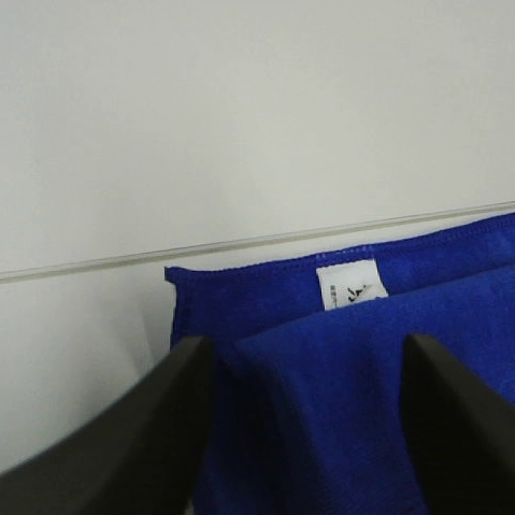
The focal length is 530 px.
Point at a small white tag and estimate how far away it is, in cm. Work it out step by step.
Position in the image: (347, 287)
Endpoints: (321, 289), (379, 275)
Size in the image = √((379 − 321)² + (289 − 275)²) = 60 px
Actual size ≈ 2.4 cm
Depth = focal length × actual size / size in the image = 530 × 2.4 / 60 = 21.2 cm
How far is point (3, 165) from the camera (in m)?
0.207
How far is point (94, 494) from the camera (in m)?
0.062
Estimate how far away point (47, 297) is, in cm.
18.3
